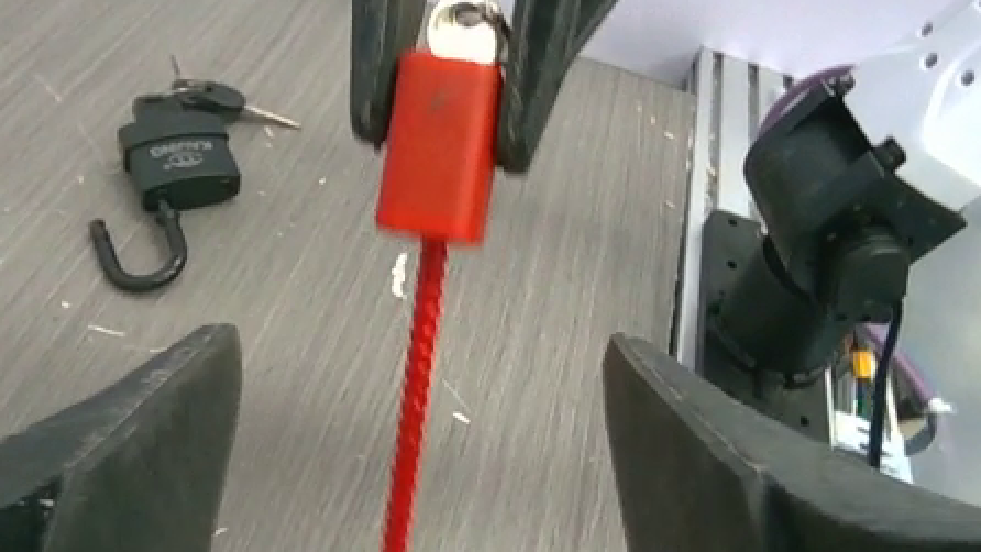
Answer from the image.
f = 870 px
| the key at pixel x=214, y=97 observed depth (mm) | 509 |
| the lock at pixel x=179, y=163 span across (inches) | 2 |
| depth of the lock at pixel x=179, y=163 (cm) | 45 |
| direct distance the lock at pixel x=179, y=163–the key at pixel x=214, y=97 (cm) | 7 |
